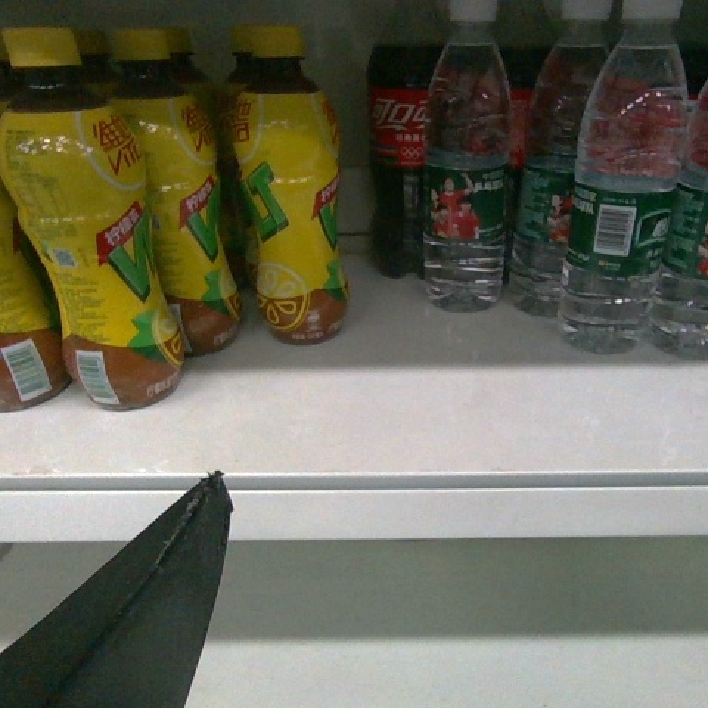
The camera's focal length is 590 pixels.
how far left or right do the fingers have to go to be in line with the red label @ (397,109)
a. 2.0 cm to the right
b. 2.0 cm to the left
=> b.
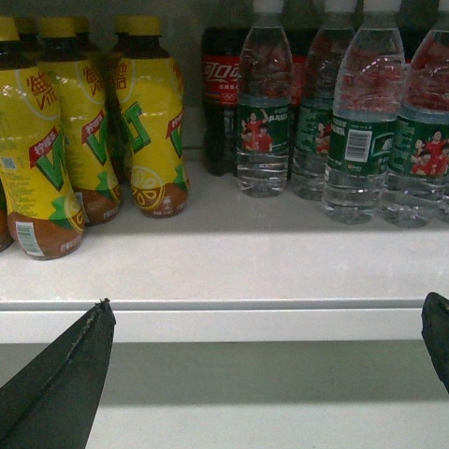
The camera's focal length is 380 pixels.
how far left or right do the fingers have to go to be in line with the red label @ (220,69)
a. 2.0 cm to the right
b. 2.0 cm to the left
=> b.
